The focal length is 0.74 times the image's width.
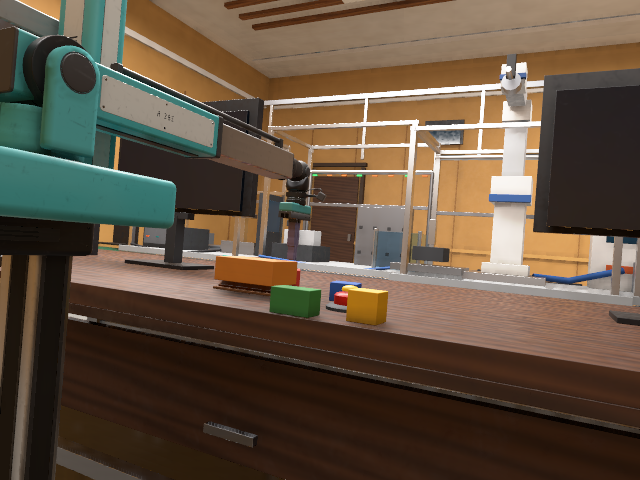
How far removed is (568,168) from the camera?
1.55 meters

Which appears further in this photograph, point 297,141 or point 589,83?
point 297,141

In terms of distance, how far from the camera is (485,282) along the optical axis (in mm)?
2993

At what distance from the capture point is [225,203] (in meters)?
2.15

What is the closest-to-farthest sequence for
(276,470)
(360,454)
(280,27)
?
(360,454) < (276,470) < (280,27)

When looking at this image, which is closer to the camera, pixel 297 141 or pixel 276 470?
pixel 276 470

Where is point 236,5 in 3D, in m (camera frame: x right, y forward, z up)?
(-1.077, 6.142, 3.023)

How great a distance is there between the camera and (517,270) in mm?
3224

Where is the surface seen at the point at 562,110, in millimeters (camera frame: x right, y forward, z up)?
(795, 1562, 425)

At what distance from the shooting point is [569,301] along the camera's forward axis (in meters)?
2.03

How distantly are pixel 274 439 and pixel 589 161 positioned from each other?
1.27m

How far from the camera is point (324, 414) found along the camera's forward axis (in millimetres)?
1052

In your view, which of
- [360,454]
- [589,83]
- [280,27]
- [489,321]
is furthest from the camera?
[280,27]

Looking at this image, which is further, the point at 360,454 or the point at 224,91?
the point at 224,91

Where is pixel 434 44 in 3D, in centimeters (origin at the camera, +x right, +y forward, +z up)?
(167.3, 695.9, 285.6)

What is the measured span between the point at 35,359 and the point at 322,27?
6.61 meters

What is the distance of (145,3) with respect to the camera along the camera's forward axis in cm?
623.5

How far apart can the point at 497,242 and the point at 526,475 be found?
2644 millimetres

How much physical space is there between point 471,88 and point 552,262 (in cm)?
358.9

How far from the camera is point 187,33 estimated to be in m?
6.96

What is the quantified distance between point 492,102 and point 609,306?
593.4 centimetres

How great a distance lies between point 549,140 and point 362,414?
3.736 ft

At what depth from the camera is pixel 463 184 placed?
24.059ft
